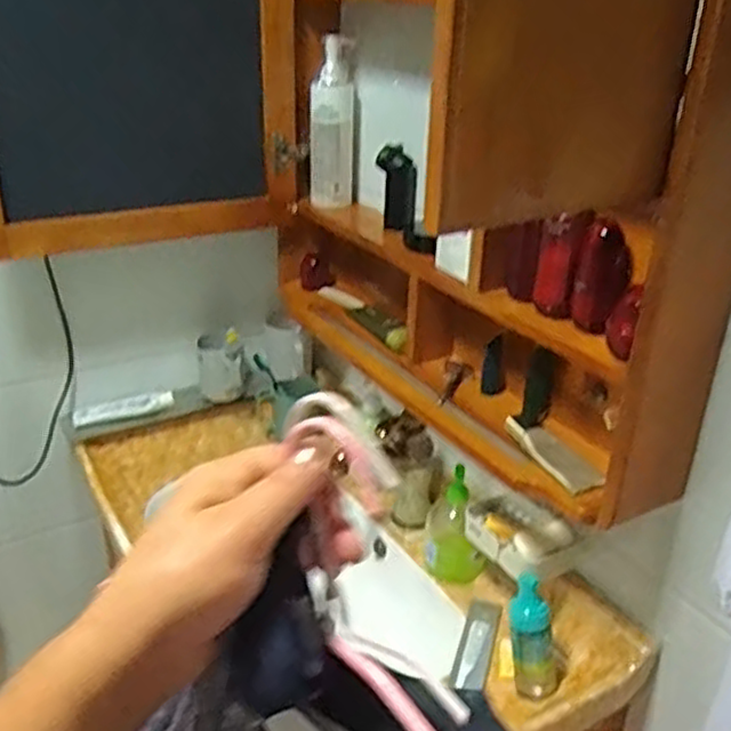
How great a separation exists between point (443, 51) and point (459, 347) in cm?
66.9

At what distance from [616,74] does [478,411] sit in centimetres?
53.5

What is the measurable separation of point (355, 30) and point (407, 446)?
0.62 m

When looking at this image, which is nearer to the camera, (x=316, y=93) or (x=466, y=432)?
(x=466, y=432)

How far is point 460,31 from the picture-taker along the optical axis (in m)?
0.47

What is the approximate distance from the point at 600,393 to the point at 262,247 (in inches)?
27.98

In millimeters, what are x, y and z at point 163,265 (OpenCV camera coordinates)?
(-339, -168, 1294)

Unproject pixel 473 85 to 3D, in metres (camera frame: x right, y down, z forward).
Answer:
(0.070, -0.181, 0.495)

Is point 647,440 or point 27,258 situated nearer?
point 647,440

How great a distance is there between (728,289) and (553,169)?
0.803 feet

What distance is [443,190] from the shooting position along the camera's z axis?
1.673ft

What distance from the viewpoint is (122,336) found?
1.38 m

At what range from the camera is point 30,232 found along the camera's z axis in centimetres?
115.3

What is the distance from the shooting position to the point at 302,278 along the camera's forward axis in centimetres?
136.2

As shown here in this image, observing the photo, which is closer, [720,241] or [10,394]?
[720,241]

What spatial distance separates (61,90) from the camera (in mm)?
1258

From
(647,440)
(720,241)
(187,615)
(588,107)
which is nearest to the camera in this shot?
(187,615)

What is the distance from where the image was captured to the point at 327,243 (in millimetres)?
1345

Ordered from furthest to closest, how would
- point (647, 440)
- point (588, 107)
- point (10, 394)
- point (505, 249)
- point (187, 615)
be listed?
point (10, 394) > point (505, 249) > point (647, 440) > point (588, 107) > point (187, 615)

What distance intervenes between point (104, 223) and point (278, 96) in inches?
13.09

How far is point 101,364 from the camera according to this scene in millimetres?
1405

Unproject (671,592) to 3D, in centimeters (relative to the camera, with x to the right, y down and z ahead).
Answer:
(35.4, 26.3, 89.1)

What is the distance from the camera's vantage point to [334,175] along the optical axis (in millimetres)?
1212
